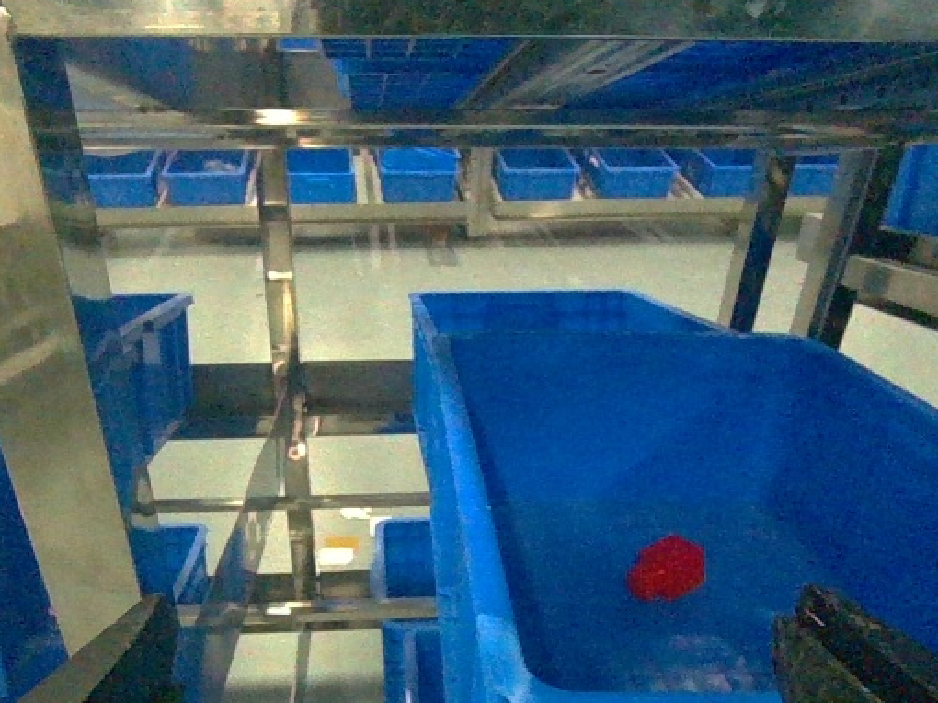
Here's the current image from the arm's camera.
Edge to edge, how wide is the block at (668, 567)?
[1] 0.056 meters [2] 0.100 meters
[1] 0.056 meters
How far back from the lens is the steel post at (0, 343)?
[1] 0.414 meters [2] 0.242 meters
[2] 0.242 meters
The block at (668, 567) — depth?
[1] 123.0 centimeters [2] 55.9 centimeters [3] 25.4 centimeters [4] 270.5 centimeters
[2] 55.9 centimeters
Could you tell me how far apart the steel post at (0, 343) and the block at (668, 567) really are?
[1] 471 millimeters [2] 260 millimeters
[1] 471 millimeters
